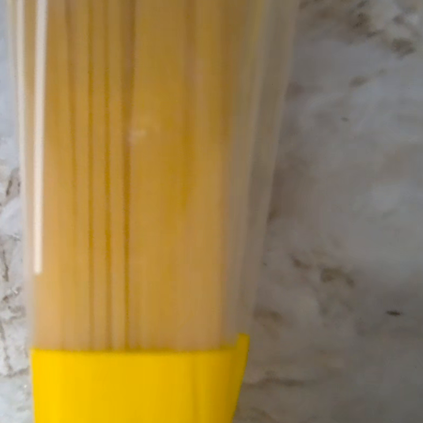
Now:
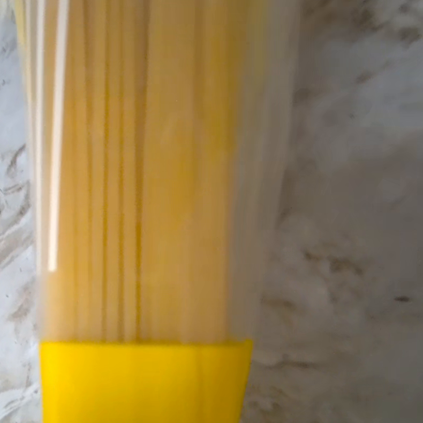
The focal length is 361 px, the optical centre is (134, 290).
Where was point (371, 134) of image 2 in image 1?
[365, 141]
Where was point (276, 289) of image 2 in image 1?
[261, 297]
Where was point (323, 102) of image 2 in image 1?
[316, 100]
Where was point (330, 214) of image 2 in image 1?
[321, 219]
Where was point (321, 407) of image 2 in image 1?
out of view
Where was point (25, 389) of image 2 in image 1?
out of view
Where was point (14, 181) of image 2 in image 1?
out of view
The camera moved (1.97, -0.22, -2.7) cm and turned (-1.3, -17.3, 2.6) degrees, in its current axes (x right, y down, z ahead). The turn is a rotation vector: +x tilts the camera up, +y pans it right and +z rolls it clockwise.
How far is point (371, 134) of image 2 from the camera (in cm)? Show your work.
Match in image 1: (365, 141)
Lens distortion: small, but non-square pixels can throw off triangulation
Depth by eye ~ 9.9 cm
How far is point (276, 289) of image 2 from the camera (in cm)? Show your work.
Match in image 1: (261, 297)
Lens distortion: small
Without the rotation = (261, 297) rotated by (1.3, 17.3, -2.6) degrees = (403, 280)
Disparity in x = 403 - 276 = 127 px
Pixels from centre = 403 - 134 = 269 px
Depth = (focal length * move right - pixels from centre * move ahead) / disparity = (361 * 1.97 - 269 * (-2.7)) / 127 = (711.17 - (-726.3)) / 127 = 1437.47 / 127 = 11.3 cm
